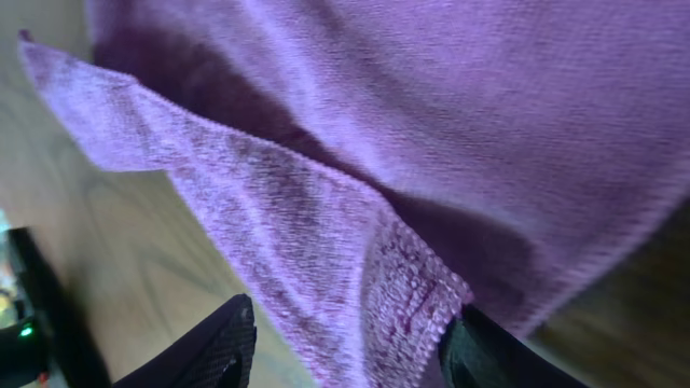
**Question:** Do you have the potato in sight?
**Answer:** no

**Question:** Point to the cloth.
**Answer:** (323, 237)

